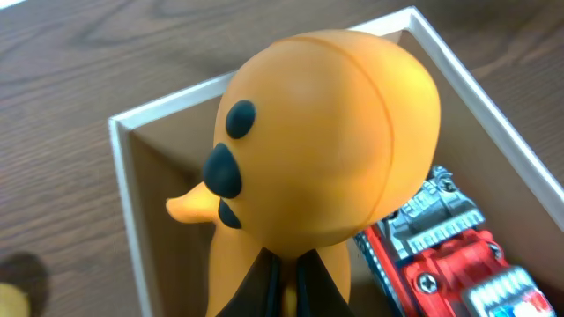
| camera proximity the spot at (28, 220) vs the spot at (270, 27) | the spot at (28, 220) |
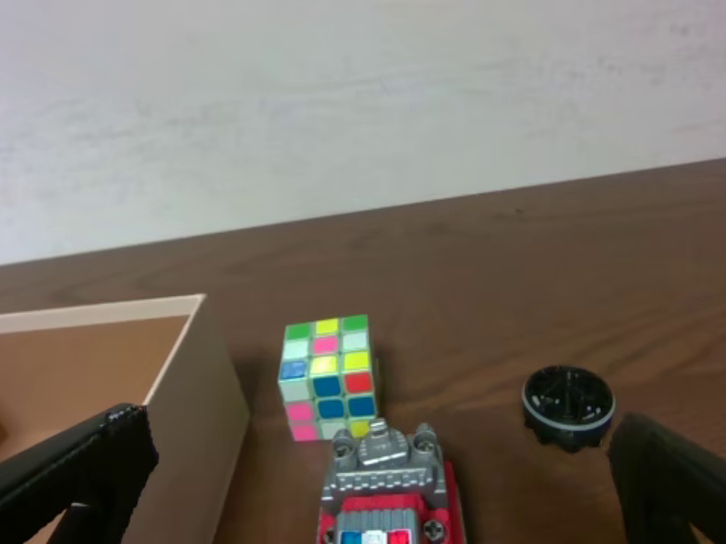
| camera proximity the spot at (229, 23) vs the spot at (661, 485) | the spot at (661, 485) |
